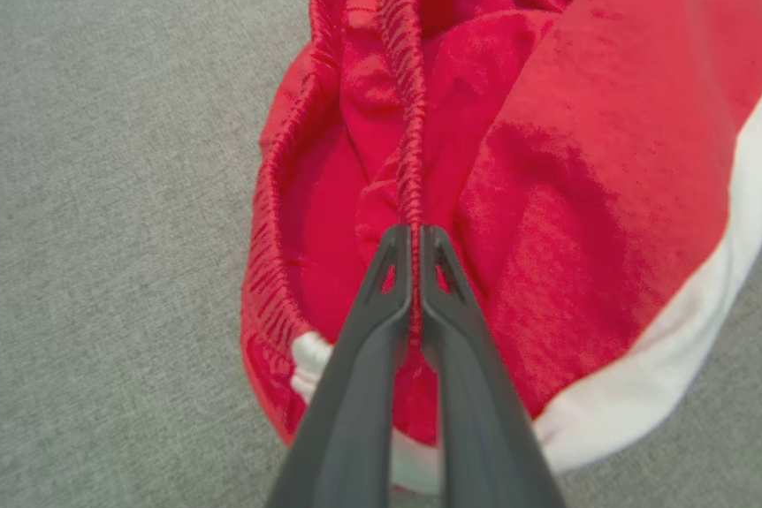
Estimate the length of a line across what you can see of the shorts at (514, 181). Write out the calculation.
Physical span ~ 15.0 cm
Opposite edges: (273, 102), (755, 260)
Span in pixels = sqrt((755 - 273)**2 + (260 - 102)**2) = 507 px
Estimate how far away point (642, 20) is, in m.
0.113
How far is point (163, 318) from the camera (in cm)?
13.3
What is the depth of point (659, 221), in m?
0.098
